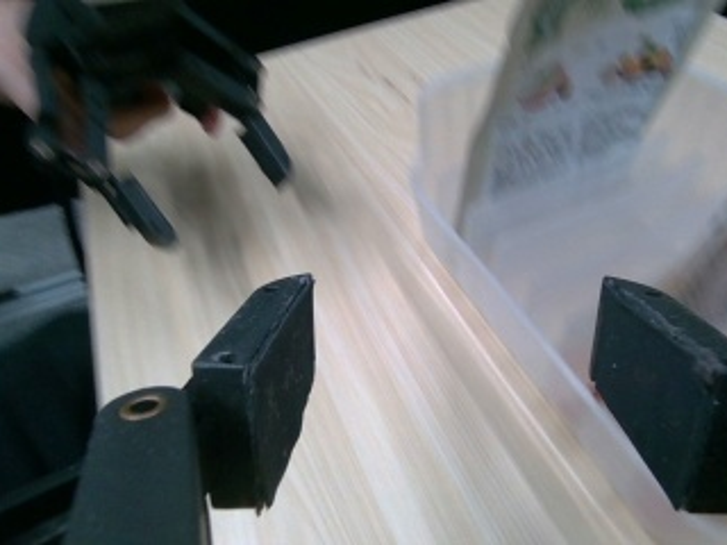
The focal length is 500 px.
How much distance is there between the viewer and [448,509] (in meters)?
0.203

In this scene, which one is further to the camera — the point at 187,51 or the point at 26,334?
the point at 26,334

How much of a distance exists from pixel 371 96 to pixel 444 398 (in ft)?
0.940

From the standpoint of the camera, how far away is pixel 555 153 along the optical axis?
244 mm

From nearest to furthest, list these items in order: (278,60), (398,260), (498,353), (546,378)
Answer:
(546,378) → (498,353) → (398,260) → (278,60)

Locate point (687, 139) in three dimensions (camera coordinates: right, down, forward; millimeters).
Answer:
(170, -70, 244)

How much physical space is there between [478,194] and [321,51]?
33.1cm

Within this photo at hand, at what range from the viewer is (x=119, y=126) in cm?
28.9

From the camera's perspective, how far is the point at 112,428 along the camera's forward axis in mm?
64

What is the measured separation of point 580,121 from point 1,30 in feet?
0.915

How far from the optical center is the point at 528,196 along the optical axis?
261 millimetres

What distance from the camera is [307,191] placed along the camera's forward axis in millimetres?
351

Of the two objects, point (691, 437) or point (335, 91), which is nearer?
point (691, 437)

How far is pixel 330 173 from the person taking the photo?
361mm

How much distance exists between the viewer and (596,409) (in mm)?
170

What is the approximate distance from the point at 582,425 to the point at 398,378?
0.292 feet

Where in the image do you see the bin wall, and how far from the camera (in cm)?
(514, 330), 21.9 cm

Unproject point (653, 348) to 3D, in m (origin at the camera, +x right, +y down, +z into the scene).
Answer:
(0.047, 0.012, 0.077)
